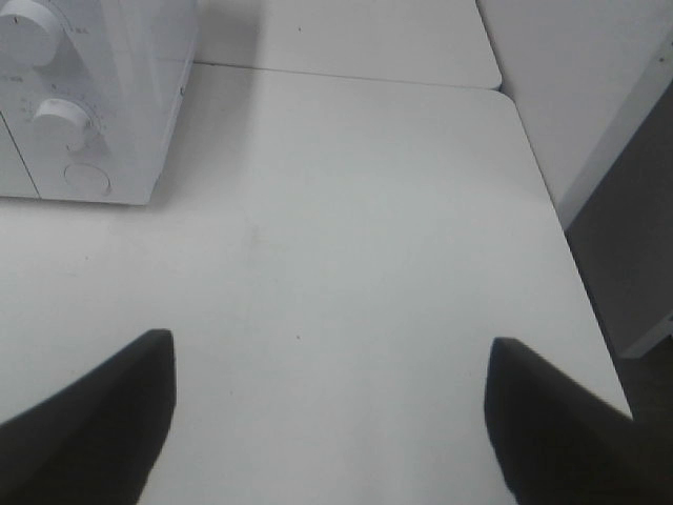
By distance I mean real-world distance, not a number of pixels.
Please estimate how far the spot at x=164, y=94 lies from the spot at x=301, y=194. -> 0.153 metres.
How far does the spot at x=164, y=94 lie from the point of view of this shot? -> 0.478 metres.
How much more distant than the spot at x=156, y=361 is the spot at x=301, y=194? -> 0.407 metres.
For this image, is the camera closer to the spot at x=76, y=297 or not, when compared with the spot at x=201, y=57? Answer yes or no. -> Yes.
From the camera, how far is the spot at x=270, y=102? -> 0.593 metres.
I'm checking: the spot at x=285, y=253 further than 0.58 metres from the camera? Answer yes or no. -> No.
